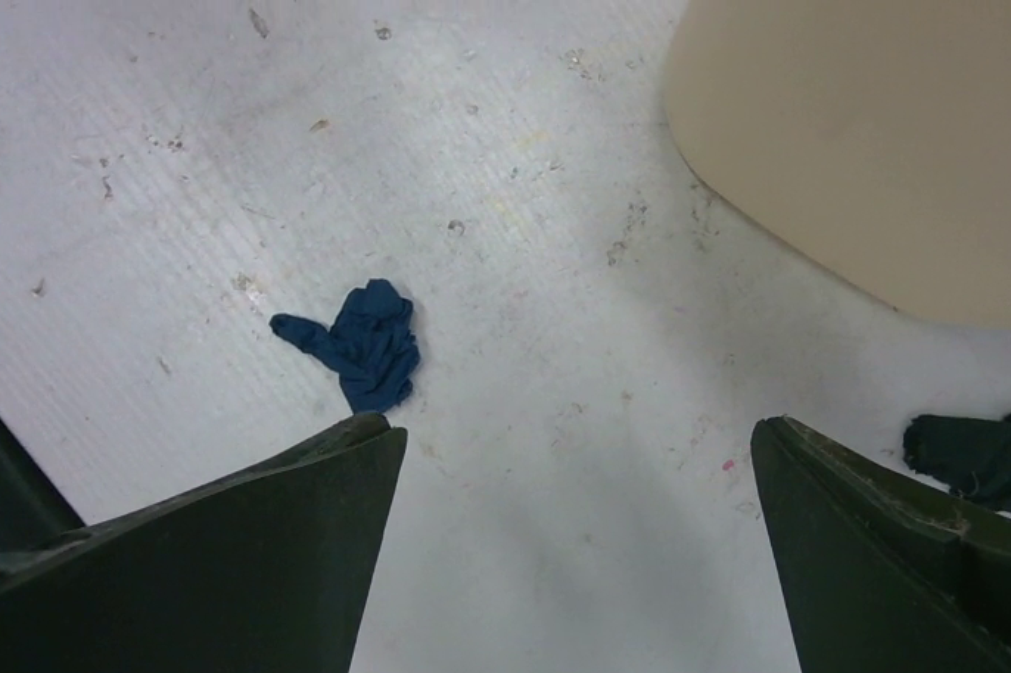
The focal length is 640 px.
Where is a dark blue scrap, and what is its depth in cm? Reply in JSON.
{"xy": [367, 346], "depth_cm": 23.6}
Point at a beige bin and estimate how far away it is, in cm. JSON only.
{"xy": [961, 143], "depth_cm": 14.2}
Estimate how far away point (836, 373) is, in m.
0.277
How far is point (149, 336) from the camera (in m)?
0.235
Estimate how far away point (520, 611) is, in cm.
26.0
